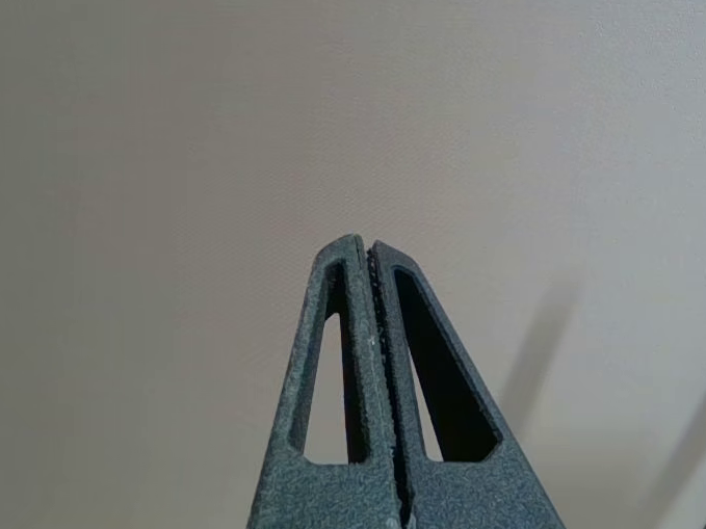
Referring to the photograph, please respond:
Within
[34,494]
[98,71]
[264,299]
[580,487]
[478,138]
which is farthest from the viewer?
[580,487]

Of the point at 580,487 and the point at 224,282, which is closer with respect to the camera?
the point at 224,282

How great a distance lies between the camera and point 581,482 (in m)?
0.612

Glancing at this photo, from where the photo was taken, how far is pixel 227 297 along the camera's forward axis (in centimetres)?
47.2

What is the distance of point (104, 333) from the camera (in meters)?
0.478

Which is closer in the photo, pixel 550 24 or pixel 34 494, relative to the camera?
pixel 550 24

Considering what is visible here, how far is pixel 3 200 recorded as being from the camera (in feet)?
1.371

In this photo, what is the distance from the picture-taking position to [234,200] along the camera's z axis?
43.5cm

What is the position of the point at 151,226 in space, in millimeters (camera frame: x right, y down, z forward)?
(-133, -25, 438)

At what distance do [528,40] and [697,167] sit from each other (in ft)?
0.490

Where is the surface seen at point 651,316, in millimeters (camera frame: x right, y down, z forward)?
(221, 39, 518)

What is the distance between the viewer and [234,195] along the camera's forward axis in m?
0.433

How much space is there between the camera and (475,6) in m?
0.388

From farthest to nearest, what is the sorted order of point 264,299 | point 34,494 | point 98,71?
point 34,494
point 264,299
point 98,71

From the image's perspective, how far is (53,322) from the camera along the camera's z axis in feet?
1.543

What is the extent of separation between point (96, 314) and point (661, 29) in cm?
40.3

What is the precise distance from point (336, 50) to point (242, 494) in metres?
0.384

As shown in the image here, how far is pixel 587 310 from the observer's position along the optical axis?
20.01 inches

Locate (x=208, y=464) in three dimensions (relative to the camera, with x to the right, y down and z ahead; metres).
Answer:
(-0.122, 0.168, 0.557)

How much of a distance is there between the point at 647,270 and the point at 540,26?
199 millimetres

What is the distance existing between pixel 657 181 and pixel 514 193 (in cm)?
9.5

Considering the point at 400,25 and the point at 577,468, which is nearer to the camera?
the point at 400,25

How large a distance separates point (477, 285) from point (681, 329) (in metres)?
0.170
